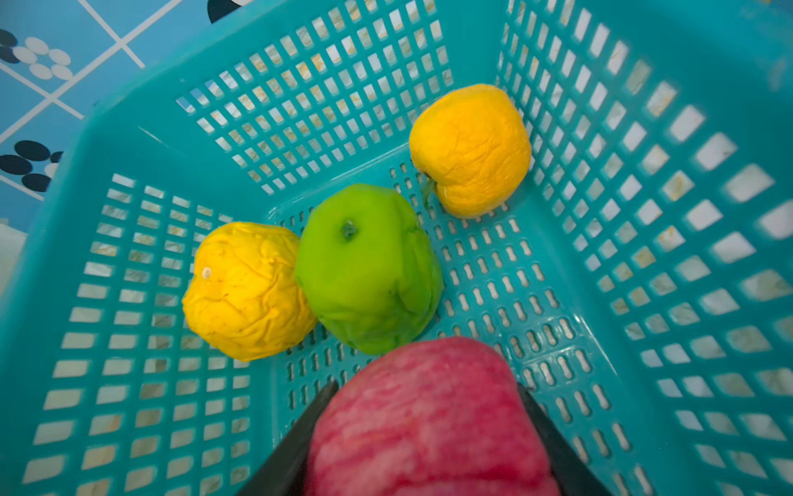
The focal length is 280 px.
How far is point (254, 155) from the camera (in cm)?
19.9
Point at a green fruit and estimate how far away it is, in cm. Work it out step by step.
Location: (369, 271)
Edge pixels: (308, 304), (428, 236)
Apparent size = sqrt((428 - 308)**2 + (304 - 236)**2) = 138 px
True size ~ 5.7 cm
Depth = focal length * true size / apparent size = 280 * 5.7 / 138 = 11.6 cm
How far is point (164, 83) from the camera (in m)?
0.16
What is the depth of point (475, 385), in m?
0.07
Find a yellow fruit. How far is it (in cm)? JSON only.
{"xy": [247, 292], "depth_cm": 12.7}
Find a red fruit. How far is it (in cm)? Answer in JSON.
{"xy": [428, 429], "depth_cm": 5.9}
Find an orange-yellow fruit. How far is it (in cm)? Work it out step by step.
Location: (472, 150)
Edge pixels: (439, 99), (508, 198)
Apparent size = sqrt((508 - 439)**2 + (198 - 99)**2) = 121 px
True size ~ 5.9 cm
Depth = focal length * true size / apparent size = 280 * 5.9 / 121 = 13.7 cm
